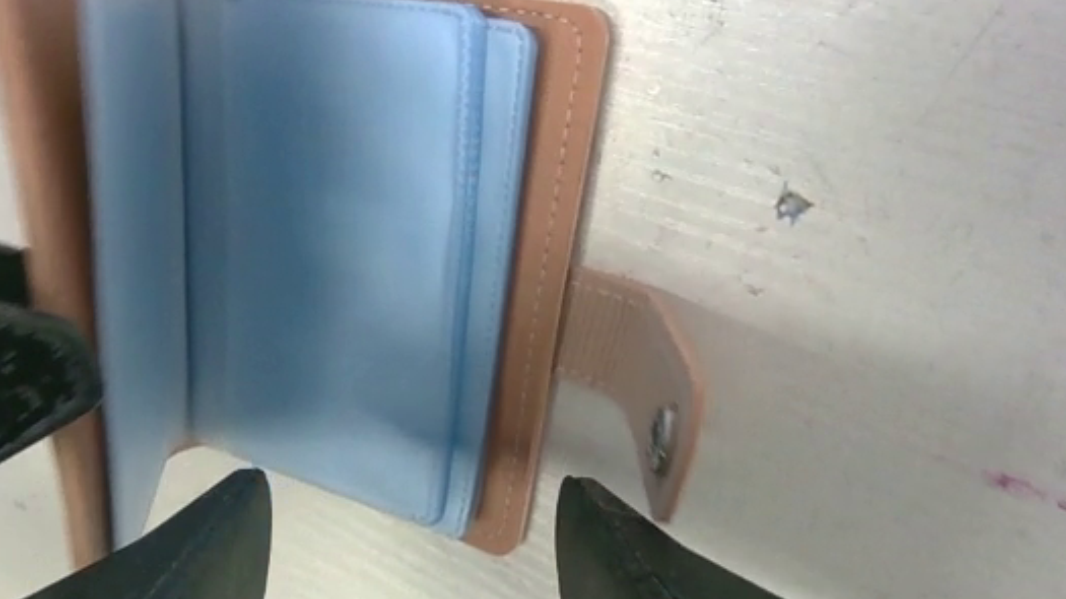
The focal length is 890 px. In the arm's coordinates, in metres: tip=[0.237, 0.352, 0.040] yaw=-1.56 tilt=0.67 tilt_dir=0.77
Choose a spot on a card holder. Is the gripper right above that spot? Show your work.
Card holder: pixel (587, 329)
Where the gripper would land: (454, 451)
Error right in the picture ~ 0.019 m
Error up in the picture ~ 0.024 m
Picture right, in the arm's axes = (cos(yaw), sin(yaw)) = (cos(-1.56), sin(-1.56)) = (0.011, -1.000)
Picture up, in the arm's axes = (-sin(yaw), cos(yaw)) = (1.000, 0.011)
Move = error right * picture right + error up * picture up = 0.019 * (0.011, -1.000) + 0.024 * (1.000, 0.011) = (0.024, -0.019) m
Target = tip + move = (0.237, 0.352) + (0.024, -0.019) = (0.261, 0.333) m
Length of the move = sqrt(0.024**2 + (-0.019)**2) = 0.031 m
Lined up (within 0.02 m)? 0.031 >= 0.02, so no
